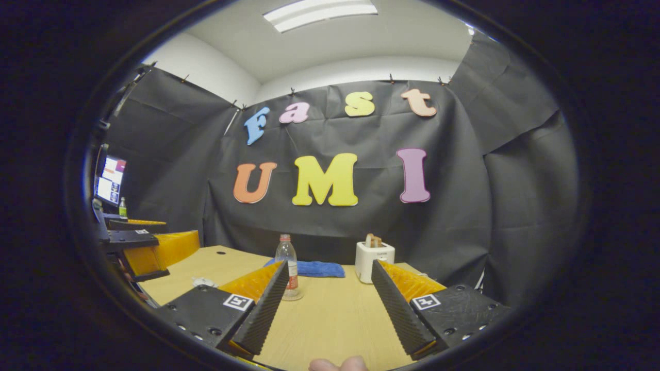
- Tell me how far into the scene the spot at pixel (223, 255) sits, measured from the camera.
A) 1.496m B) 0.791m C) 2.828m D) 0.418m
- B)
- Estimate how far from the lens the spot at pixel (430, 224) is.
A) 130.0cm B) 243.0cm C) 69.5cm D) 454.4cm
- C)
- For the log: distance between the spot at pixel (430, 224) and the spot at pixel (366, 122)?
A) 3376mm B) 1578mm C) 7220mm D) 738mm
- D)
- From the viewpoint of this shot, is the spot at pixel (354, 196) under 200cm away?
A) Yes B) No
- A)
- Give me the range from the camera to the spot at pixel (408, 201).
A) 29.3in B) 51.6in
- A)
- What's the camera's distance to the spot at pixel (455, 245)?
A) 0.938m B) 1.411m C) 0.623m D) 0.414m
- C)
